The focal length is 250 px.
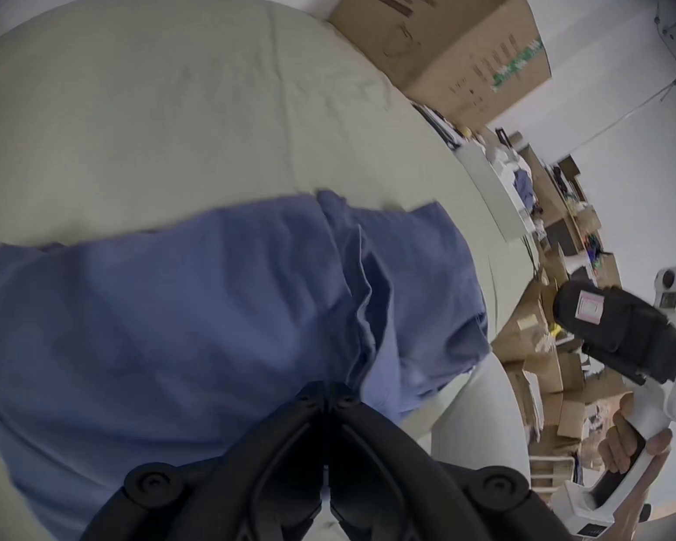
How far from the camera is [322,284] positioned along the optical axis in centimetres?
15.6

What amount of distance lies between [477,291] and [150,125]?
323 mm

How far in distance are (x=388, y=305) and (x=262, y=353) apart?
0.085 metres

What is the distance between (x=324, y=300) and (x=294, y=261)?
1.22 inches

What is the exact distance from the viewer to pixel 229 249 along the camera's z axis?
140mm

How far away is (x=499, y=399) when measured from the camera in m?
0.249

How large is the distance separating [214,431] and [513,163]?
1122 millimetres

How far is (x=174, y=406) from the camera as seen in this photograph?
9.4 centimetres

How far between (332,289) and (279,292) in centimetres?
3.4

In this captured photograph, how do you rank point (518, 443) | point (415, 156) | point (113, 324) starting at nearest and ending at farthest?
point (113, 324), point (518, 443), point (415, 156)

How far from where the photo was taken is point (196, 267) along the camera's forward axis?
0.412 feet

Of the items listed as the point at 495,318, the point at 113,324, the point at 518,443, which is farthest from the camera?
the point at 495,318

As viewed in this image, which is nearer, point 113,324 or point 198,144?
point 113,324

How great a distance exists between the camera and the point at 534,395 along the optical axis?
2.609 ft

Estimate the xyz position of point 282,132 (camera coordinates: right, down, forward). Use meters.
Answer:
(-0.054, -0.137, 0.218)

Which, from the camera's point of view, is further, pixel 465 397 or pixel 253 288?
pixel 465 397

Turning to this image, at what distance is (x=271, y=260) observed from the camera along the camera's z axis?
14.9 centimetres

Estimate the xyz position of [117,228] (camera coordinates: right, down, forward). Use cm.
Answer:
(-13.3, -2.7, 11.0)

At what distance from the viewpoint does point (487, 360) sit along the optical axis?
0.947ft

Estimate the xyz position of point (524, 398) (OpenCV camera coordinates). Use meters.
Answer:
(0.846, 0.566, 0.815)

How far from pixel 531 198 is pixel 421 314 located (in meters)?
1.034

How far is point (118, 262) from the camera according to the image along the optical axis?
10.1 cm

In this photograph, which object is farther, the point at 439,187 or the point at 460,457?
the point at 439,187
